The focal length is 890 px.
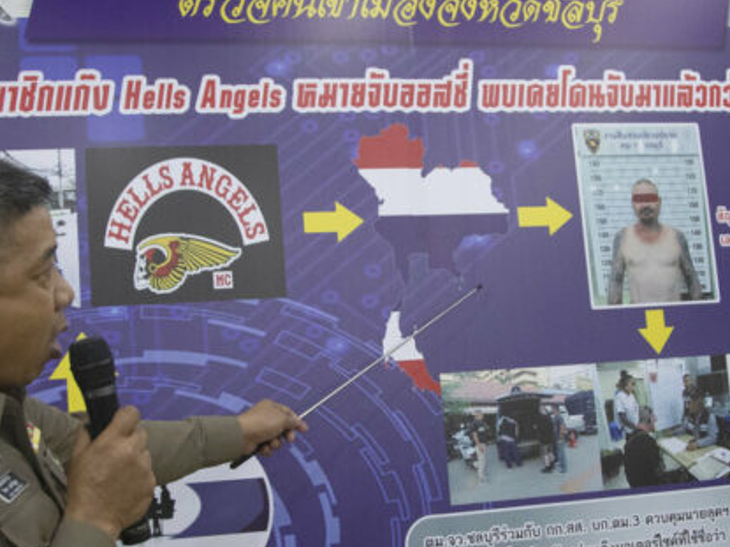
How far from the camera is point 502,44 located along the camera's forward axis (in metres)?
2.29

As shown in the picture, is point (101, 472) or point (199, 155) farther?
point (199, 155)

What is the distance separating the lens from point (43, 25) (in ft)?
6.81

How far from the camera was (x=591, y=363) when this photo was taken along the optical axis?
223 centimetres

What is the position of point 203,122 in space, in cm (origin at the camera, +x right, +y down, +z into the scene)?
(-38, -36, 213)

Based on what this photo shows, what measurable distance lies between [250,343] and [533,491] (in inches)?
30.5

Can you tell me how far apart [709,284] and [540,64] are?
0.73 m

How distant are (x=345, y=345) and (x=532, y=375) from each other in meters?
0.48

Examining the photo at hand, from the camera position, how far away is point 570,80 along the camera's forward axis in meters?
2.31

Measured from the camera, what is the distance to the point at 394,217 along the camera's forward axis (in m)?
2.17

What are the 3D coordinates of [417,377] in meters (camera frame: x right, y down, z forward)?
(0.13, 0.25, 2.14)

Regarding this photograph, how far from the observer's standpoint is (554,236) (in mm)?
2252

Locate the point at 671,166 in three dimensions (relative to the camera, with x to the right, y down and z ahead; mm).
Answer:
(817, -286, 2339)

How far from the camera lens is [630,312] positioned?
227 centimetres

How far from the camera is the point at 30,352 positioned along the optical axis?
124cm

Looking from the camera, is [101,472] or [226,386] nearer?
[101,472]

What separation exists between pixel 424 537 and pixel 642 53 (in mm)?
1387

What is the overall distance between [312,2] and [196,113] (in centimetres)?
40

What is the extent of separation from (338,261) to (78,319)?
610mm

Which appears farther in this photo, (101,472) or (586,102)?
(586,102)

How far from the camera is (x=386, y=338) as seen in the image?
2139 millimetres
